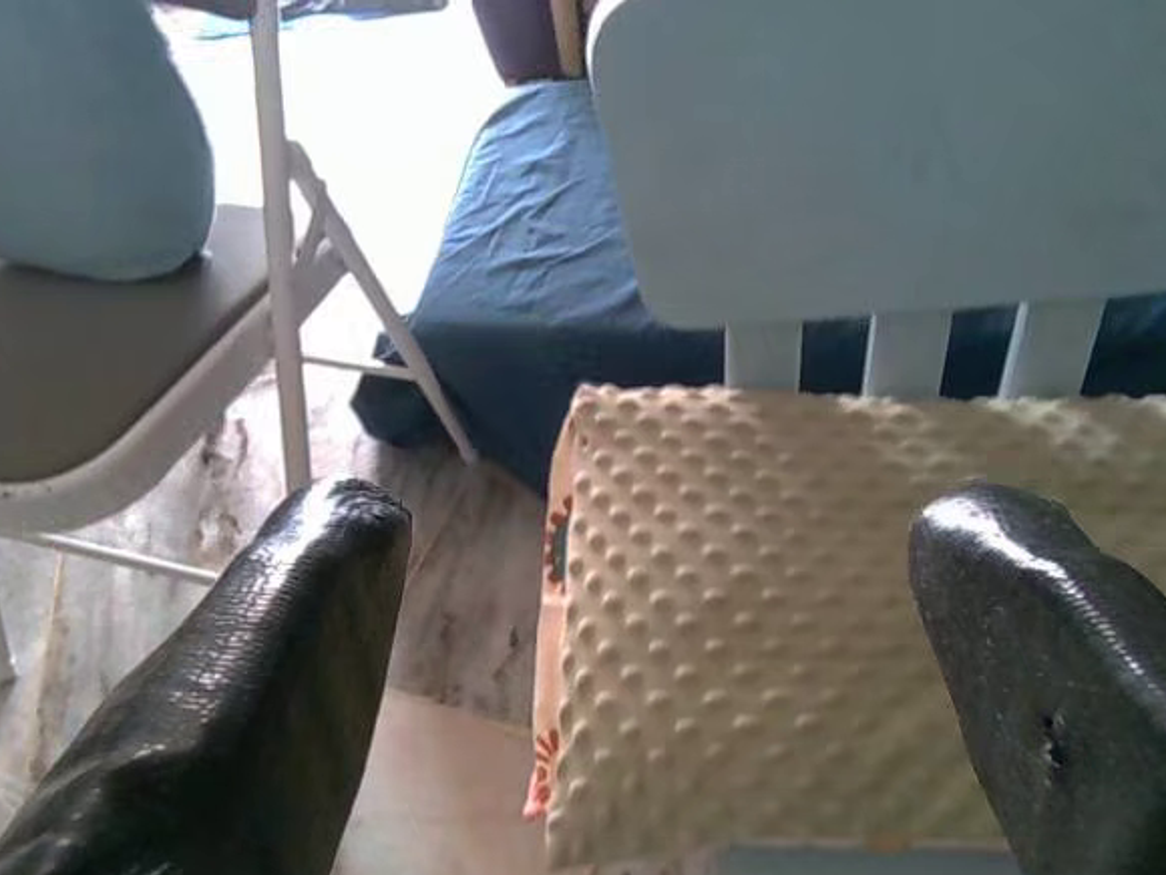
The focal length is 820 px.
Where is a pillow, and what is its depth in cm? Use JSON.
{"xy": [803, 606], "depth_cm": 42.2}
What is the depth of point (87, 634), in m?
0.958
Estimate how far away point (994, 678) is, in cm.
8.2
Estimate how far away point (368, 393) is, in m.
0.957
